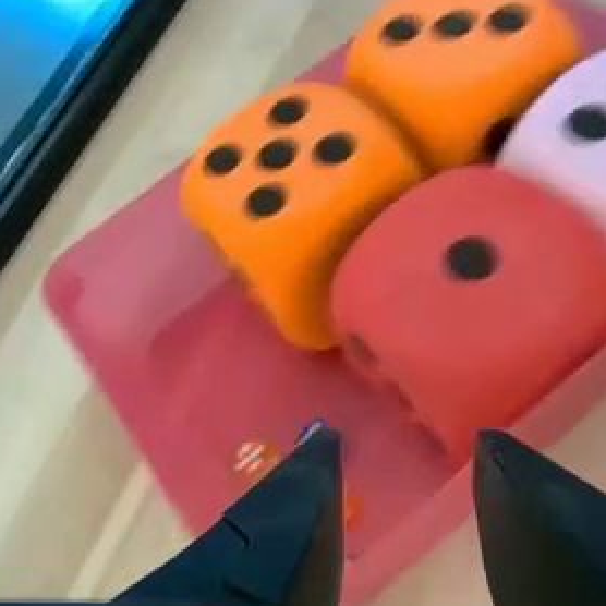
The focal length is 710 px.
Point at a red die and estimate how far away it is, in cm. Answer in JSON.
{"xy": [491, 297], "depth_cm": 22.9}
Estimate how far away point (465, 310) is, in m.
0.229
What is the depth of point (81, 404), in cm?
35.8
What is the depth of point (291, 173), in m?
0.271
